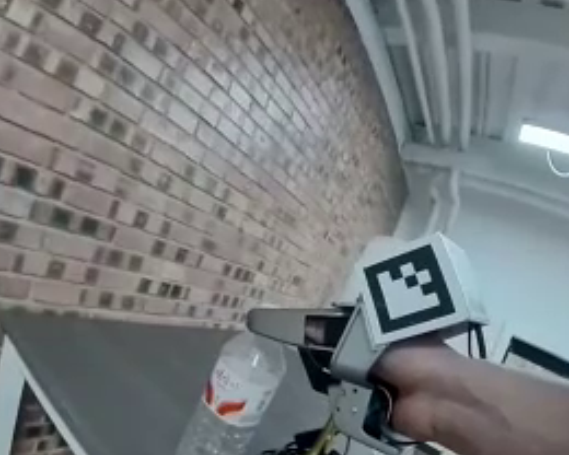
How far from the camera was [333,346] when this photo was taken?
0.260m

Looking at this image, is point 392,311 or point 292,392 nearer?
point 392,311

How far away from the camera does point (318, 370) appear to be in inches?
11.10

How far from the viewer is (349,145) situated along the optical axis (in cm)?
190.7

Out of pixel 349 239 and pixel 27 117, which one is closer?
pixel 27 117

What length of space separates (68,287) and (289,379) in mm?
699

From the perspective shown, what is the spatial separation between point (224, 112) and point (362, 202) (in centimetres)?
150.7

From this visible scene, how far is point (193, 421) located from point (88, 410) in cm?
20.0

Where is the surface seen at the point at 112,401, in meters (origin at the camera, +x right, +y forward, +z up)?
(-0.261, 0.423, -0.275)

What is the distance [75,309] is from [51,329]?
13.7 cm

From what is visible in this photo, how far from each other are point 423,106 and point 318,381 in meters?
2.526

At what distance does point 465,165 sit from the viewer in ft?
8.853

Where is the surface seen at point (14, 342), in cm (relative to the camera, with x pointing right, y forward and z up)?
(-49.3, 44.8, -20.4)

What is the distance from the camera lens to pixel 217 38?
926 mm

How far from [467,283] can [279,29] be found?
120.6cm

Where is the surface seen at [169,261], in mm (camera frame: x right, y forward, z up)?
(-342, 950, -98)

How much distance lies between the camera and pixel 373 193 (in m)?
2.492

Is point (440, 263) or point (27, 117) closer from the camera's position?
point (440, 263)

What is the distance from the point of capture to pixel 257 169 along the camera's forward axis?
1.228 m

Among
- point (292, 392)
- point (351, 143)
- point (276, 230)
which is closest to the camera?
point (292, 392)

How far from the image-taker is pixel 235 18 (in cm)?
96.8

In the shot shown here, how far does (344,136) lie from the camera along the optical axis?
6.015ft

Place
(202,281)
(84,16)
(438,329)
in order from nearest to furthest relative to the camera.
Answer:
(438,329), (84,16), (202,281)
